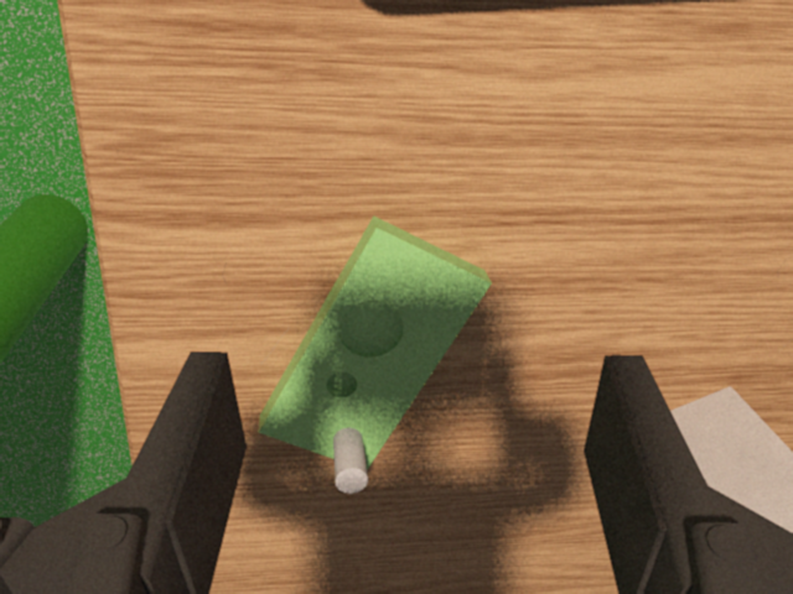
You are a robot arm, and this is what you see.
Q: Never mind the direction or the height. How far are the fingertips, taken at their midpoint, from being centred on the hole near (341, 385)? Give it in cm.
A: 8.7 centimeters
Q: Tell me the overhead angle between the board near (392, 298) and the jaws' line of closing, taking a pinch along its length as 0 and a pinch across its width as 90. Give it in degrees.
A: 60 degrees
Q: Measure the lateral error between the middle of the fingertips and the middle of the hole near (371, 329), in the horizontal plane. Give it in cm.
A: 6.2 centimeters
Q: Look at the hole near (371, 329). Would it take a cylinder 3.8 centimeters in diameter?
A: no
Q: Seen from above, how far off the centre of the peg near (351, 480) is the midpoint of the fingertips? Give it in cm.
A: 11.4 centimeters
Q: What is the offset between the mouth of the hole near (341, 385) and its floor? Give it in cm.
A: 0.5 centimeters
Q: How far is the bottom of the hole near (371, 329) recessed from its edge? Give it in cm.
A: 0.3 centimeters
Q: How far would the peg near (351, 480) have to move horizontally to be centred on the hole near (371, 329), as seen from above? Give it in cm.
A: 5.3 centimeters
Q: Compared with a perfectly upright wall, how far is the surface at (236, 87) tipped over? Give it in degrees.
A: 90 degrees
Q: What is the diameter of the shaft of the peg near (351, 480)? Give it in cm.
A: 1.2 centimeters
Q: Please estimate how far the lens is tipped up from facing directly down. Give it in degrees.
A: 28 degrees
